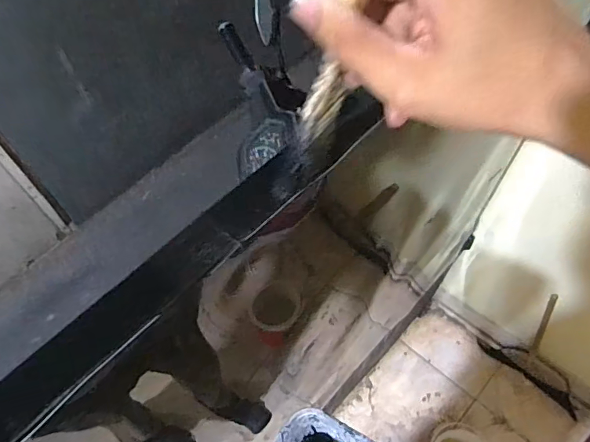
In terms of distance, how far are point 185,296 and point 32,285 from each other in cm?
105.4

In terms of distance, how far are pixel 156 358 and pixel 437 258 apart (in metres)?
0.909

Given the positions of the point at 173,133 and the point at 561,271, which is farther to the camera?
the point at 173,133

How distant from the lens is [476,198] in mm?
1317

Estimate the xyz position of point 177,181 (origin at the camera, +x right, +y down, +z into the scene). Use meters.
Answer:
(-0.600, -0.182, 2.473)

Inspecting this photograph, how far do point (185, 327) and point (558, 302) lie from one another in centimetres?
108.4

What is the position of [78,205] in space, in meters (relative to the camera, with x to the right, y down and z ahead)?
(-0.889, -0.043, 1.984)

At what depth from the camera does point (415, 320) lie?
5.453ft

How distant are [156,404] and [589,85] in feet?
4.160

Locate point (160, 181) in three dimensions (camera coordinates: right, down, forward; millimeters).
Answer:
(-669, -178, 2424)

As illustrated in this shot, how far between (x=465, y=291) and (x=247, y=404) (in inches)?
32.64

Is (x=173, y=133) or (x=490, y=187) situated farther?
(x=173, y=133)

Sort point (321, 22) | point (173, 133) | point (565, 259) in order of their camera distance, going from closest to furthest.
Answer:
1. point (321, 22)
2. point (565, 259)
3. point (173, 133)

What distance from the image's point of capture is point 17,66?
1578 millimetres

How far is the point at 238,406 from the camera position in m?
1.291

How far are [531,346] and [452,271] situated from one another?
0.359m

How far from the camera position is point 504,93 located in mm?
211

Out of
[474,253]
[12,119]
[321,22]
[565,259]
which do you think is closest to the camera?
[321,22]

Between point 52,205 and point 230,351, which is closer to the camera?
point 230,351

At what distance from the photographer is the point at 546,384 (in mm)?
1472

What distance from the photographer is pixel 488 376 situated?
153.7 centimetres

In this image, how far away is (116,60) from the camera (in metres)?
1.952

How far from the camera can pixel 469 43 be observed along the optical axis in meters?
0.207
